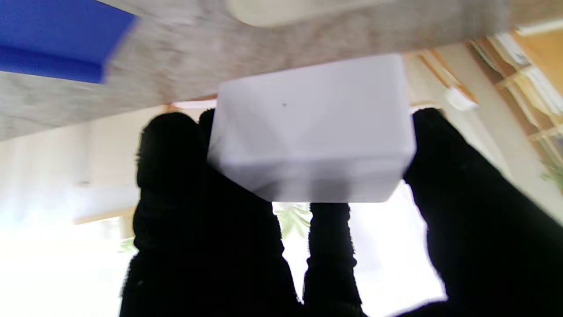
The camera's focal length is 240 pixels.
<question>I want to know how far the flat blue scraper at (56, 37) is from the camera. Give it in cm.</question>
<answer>In this image, the depth of the flat blue scraper at (56, 37) is roughly 20.3 cm.</answer>
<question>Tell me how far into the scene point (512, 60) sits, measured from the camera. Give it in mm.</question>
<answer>Along the camera's viewing axis, point (512, 60) is 479 mm out.</answer>
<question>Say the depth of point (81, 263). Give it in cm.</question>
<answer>The camera is separated from point (81, 263) by 35.4 cm.</answer>
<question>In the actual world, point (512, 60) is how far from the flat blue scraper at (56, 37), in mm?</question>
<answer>A straight line from point (512, 60) to the flat blue scraper at (56, 37) would be 732 mm long.</answer>
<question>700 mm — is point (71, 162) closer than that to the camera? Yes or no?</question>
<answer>Yes</answer>
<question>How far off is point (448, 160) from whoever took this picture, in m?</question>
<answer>Measured from the camera, point (448, 160) is 0.063 m away.</answer>
